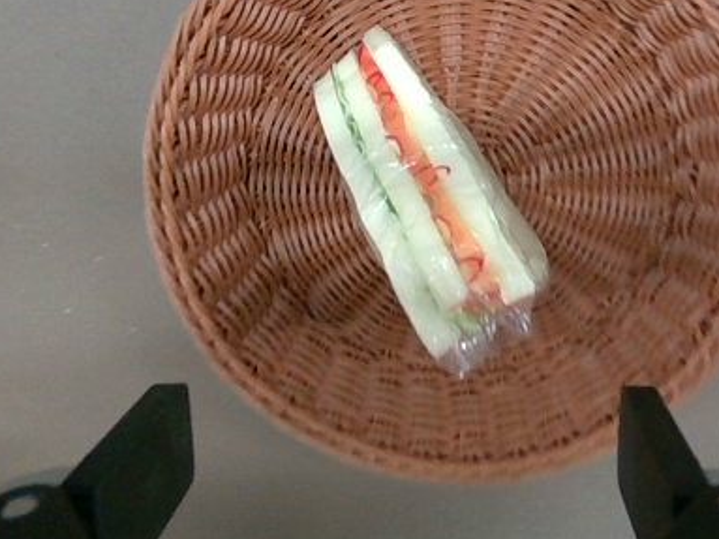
Getting the fingertips onto the round reddish-brown basket @ (648, 42) requires moving 4.1 in right, 3.1 in up and 8.2 in forward.
Counting only the direction the gripper points, the sandwich @ (423, 196) is ahead of the jaw tips by 5.1 in.
For the arm to point straight at the sandwich @ (423, 196), its up/down shift in the gripper's own frame is 0.7 in up.
